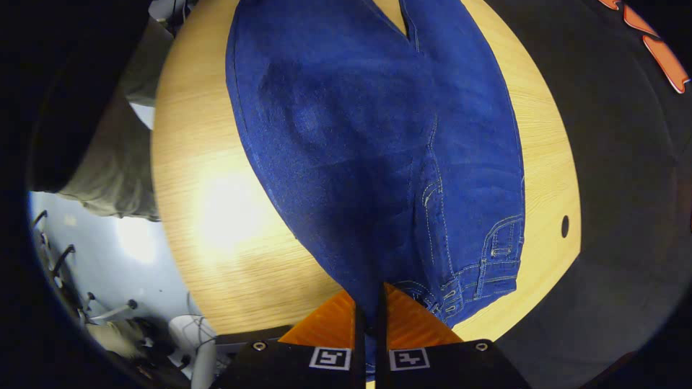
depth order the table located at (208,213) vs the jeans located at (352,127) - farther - The jeans.
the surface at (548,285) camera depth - 11 inches.
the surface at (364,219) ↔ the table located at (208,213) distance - 5 inches.
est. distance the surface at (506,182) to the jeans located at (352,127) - 8 inches.
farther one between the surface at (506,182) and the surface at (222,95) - The surface at (506,182).
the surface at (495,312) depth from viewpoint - 9 inches.
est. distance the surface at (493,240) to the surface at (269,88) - 11 inches.
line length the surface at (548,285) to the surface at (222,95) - 22 inches.
